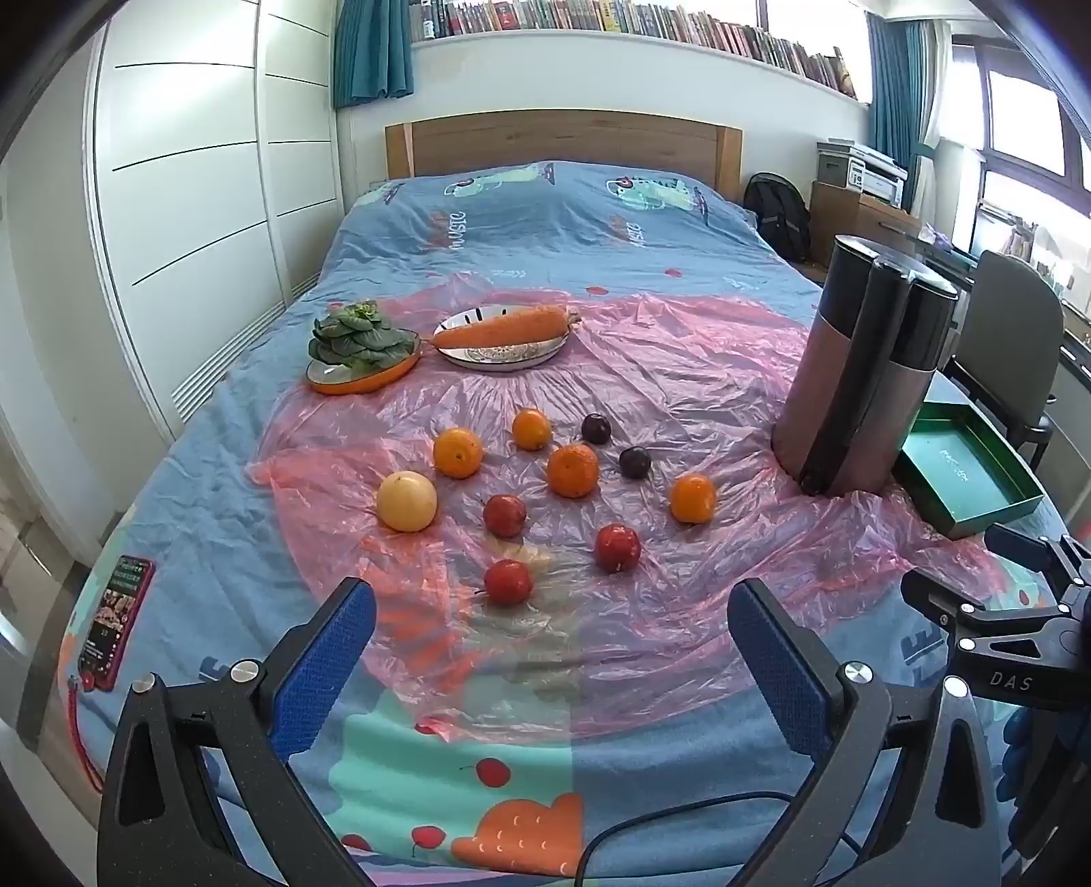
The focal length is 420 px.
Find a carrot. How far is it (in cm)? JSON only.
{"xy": [543, 321], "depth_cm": 53.7}
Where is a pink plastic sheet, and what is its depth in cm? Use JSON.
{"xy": [691, 380], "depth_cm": 46.4}
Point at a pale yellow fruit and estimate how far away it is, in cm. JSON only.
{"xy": [407, 494], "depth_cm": 31.8}
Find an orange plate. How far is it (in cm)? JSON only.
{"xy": [361, 386], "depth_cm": 47.6}
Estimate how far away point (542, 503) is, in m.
0.345
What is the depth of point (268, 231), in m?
0.988
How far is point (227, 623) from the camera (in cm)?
24.8
